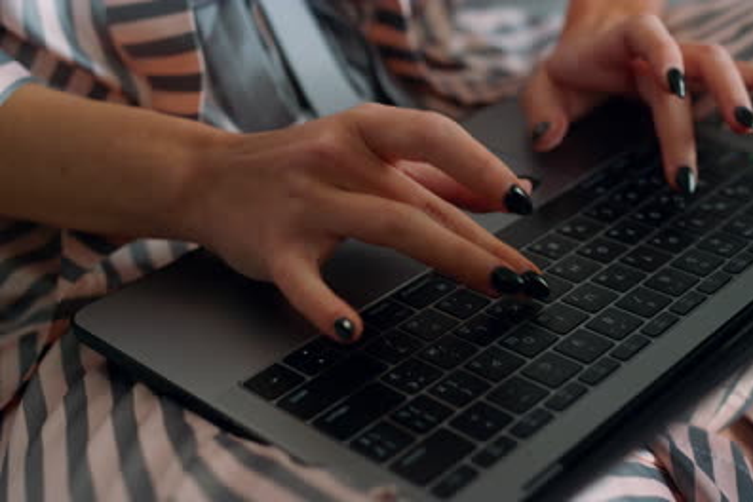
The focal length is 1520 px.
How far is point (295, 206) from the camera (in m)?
0.55
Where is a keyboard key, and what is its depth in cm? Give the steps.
Position in the image: (331, 386)
Opposite edges: (284, 409), (379, 362)
Apparent span = sqrt((379 - 284)^2 + (409 - 362)^2) = 106 px
Real span ≈ 3.6 cm
Distance from the camera = focal length * real span / apparent span = 1520 * 3.6 / 106 = 51.6 cm
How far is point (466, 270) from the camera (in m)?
0.53
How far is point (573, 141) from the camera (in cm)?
67.9
